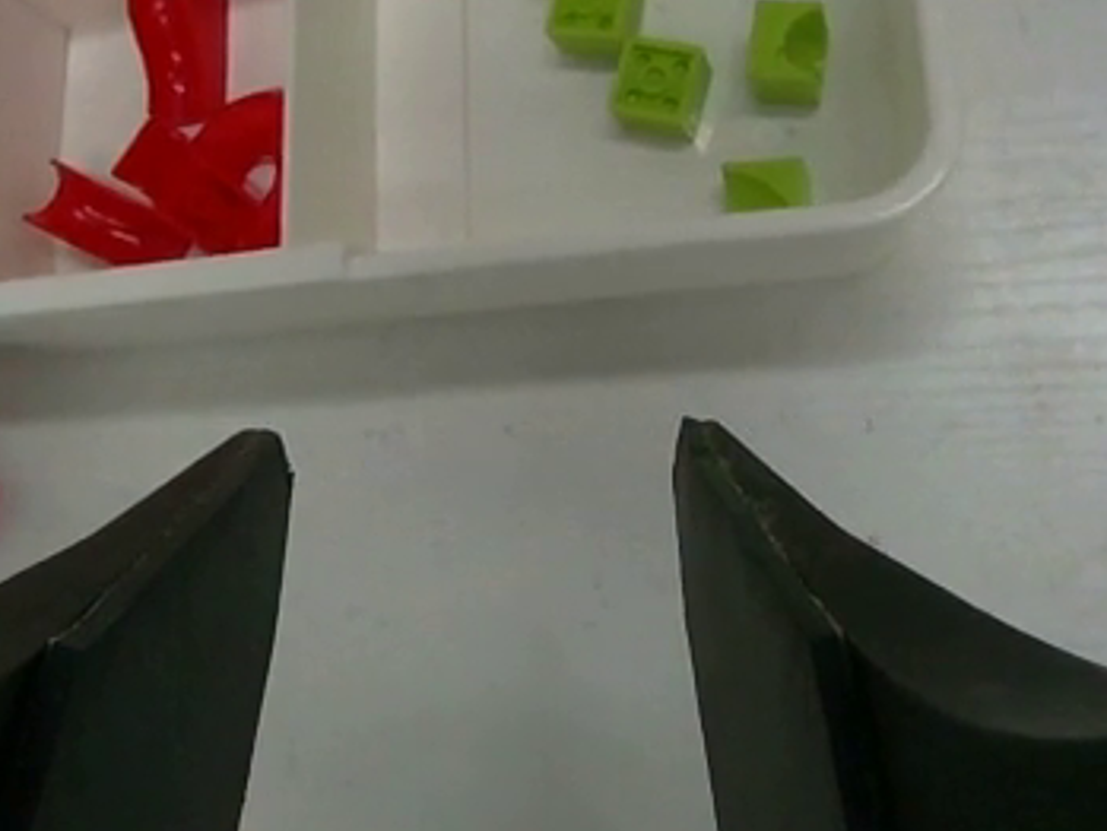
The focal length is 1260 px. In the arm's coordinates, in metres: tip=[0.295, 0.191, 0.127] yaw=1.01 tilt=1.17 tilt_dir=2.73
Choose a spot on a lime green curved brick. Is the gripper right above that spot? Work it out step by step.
Lime green curved brick: pixel (788, 30)
Where the gripper would land: (689, 525)
Gap right in the picture ~ 0.029 m
Gap up in the picture ~ 0.090 m
Picture right, in the arm's axes = (cos(yaw), sin(yaw)) = (cos(1.01), sin(1.01)) = (0.532, 0.847)
Picture up, in the arm's axes = (-sin(yaw), cos(yaw)) = (-0.847, 0.532)
Move = gap right * picture right + gap up * picture up = 0.029 * (0.532, 0.847) + 0.090 * (-0.847, 0.532) = (-0.061, 0.072) m
Goal = tip + move = (0.295, 0.191) + (-0.061, 0.072) = (0.234, 0.263) m
Length of the move = sqrt((-0.061)**2 + 0.072**2) = 0.094 m
Lined up (within 0.02 m)? 0.094 >= 0.02, so no
